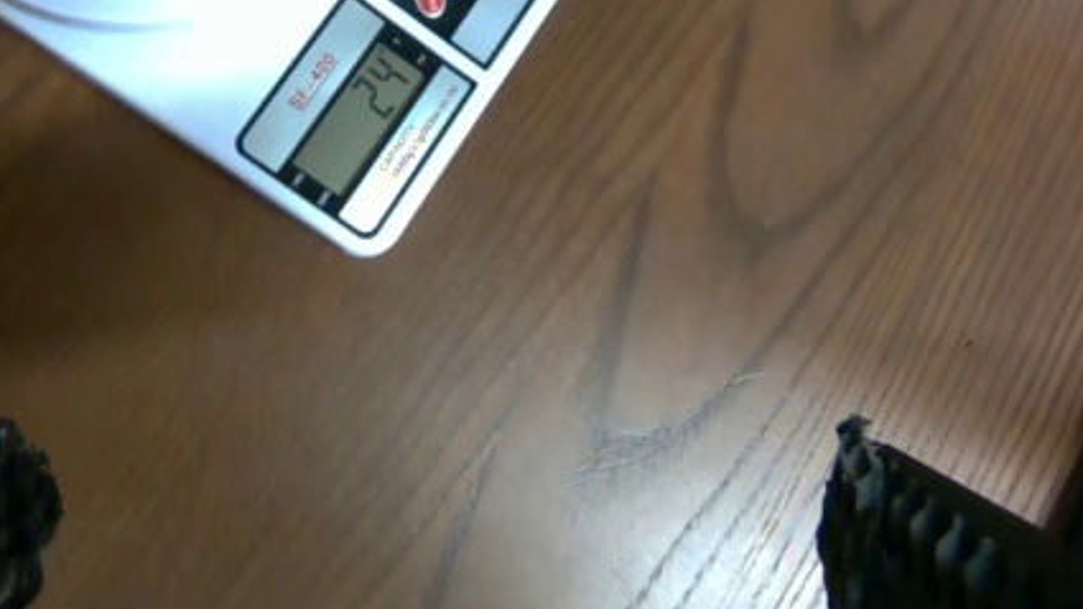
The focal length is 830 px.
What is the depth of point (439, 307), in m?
0.290
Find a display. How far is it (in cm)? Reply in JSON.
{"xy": [373, 100], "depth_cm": 28.1}
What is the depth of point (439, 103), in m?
0.287
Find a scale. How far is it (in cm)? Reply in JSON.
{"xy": [312, 42], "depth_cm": 27.8}
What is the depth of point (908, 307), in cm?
31.6
